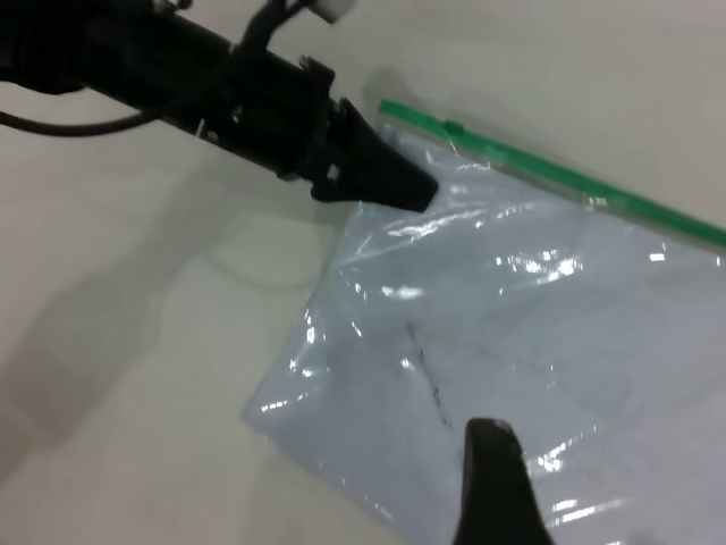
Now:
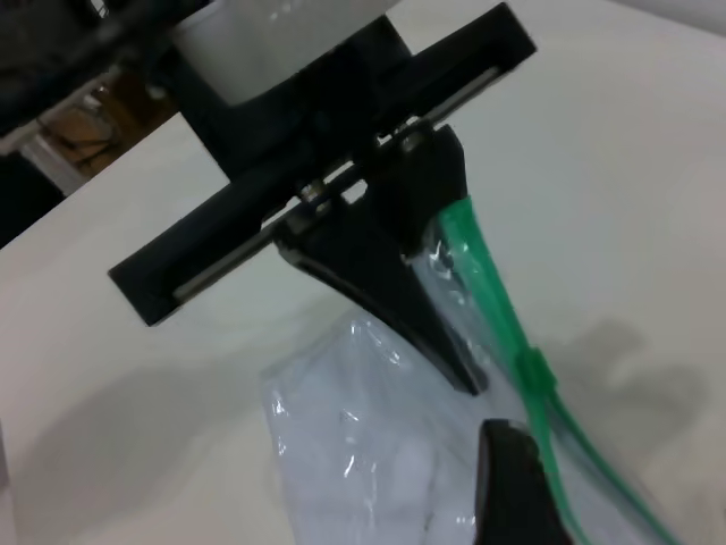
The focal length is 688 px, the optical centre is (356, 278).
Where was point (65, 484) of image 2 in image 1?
[24, 465]
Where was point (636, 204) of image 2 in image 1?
[430, 56]
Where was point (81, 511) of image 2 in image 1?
[52, 478]
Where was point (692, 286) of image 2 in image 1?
[489, 103]
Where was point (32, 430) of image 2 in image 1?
out of view
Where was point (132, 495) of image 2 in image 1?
[96, 444]
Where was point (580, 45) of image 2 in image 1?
out of view
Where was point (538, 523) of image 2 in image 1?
on the gripper
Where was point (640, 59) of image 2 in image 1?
out of view
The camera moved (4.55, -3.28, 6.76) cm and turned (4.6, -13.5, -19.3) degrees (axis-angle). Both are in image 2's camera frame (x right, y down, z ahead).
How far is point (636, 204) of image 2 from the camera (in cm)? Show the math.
Same point in image 1: (430, 56)
Lens distortion: small
Without the rotation = (430, 56) rotated by (-4.6, 13.5, 19.3) degrees = (660, 168)
Shift in y = 168 - 204 = -36 px
Pixels from centre = 168 - 278 = -110 px
Depth = (focal length * move down - pixels from centre * move ahead) / shift = (688 * (-3.28) - (-110) * 6.76) / (-36) = (-2256.64 - (-743.6)) / (-36) = -1513.04 / (-36) = 42.0 cm
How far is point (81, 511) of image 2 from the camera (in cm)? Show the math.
Same point in image 1: (52, 478)
Lens distortion: small
Without the rotation = (52, 478) rotated by (-4.6, 13.5, 19.3) degrees = (170, 440)
Shift in x = 170 - 81 = 89 px
Pixels from centre = 170 - 356 = -186 px
Depth = (focal length * move right - pixels from centre * move ahead) / shift = (688 * 4.55 - (-186) * 6.76) / 89 = (3130.4 - (-1257.36)) / 89 = 4387.76 / 89 = 49.3 cm
